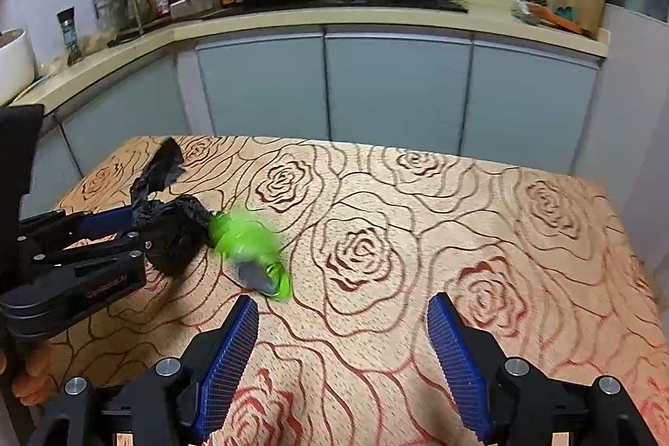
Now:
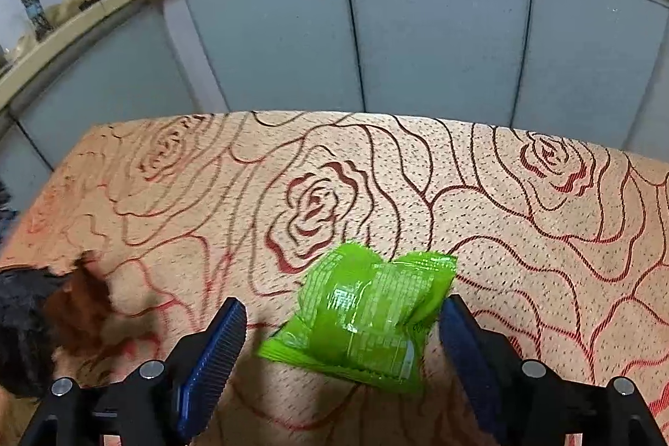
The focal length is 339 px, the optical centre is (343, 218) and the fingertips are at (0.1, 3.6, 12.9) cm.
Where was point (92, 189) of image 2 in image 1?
[138, 171]
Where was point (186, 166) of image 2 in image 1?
[210, 160]
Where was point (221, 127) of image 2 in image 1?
[232, 142]
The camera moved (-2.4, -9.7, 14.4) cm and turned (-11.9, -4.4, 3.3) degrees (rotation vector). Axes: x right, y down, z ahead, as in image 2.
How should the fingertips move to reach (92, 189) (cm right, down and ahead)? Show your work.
Same point in image 1: (138, 171)
Lens distortion: large, but it mostly cancels out here
With the camera's turn undone = (138, 171) rotated by (11.9, 4.4, -3.3) degrees = (159, 111)
Disparity in y = 111 - 189 = -78 px
Pixels from centre = 111 - 218 = -107 px
Depth = (focal length * move down - pixels from centre * move ahead) / disparity = (339 * (-9.7) - (-107) * 14.4) / (-78) = (-3288.3 - (-1540.8)) / (-78) = -1747.5 / (-78) = 22.4 cm
Right of the camera ≈ -20.8 cm
Down from the camera ≈ -2.3 cm
From the fingertips = (right, down, depth) - fingertips = (-20.8, -2.3, 22.4) - (0.1, 3.6, 12.9) = (-20.9, -5.9, 9.5) cm
If I closed now, would that point be between the fingertips? no
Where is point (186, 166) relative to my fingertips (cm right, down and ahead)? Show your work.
Same point in image 1: (210, 160)
Lens distortion: large, but it mostly cancels out here
With the camera's turn undone = (210, 160) rotated by (11.9, 4.4, -3.3) degrees = (228, 94)
Disparity in y = 94 - 166 = -72 px
Pixels from centre = 94 - 218 = -124 px
Depth = (focal length * move down - pixels from centre * move ahead) / disparity = (339 * (-9.7) - (-124) * 14.4) / (-72) = (-3288.3 - (-1785.6)) / (-72) = -1502.7 / (-72) = 20.9 cm
Right of the camera ≈ -10.6 cm
Down from the camera ≈ -3.4 cm
From the fingertips = (right, down, depth) - fingertips = (-10.6, -3.4, 20.9) - (0.1, 3.6, 12.9) = (-10.7, -7.0, 8.0) cm
If I closed now, would that point be between the fingertips? no
